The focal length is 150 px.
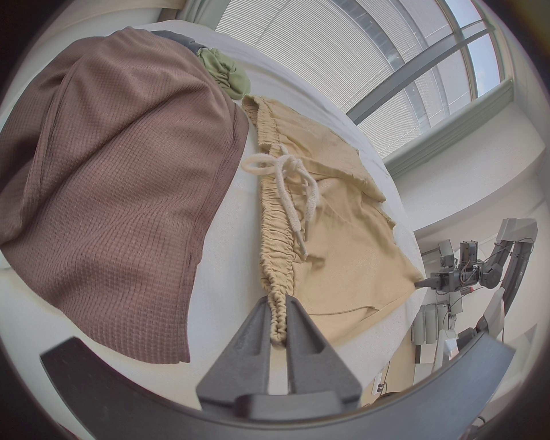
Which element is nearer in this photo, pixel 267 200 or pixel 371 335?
pixel 267 200

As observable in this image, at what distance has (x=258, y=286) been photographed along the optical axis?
0.383 feet

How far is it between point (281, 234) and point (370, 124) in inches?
66.64

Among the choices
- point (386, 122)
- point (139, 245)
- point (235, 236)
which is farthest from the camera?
point (386, 122)

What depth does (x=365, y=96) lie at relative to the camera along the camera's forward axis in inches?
38.53

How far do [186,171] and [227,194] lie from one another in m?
0.046

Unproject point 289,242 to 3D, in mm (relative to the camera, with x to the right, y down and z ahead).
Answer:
(11, 17, 115)

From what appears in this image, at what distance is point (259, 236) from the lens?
140mm

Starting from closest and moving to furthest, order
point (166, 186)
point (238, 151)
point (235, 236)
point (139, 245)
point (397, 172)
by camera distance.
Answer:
point (139, 245), point (166, 186), point (235, 236), point (238, 151), point (397, 172)

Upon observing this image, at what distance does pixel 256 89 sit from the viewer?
26.2cm

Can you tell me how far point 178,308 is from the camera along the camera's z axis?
64 mm

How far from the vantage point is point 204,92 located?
0.110 metres

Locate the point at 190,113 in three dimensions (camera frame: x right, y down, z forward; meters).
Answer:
(-0.078, -0.098, 0.105)

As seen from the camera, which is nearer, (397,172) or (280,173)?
(280,173)

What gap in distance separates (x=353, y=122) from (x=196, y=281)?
1537 mm

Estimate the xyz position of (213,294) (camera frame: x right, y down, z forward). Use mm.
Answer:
(-44, 53, 95)

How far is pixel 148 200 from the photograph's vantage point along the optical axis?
0.247ft

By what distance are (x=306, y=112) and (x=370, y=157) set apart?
0.577 m

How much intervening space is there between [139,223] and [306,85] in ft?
3.393

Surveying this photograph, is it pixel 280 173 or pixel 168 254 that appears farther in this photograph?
pixel 280 173

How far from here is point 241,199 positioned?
0.145 m

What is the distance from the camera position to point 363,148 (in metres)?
0.667

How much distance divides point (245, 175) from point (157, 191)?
0.314 feet
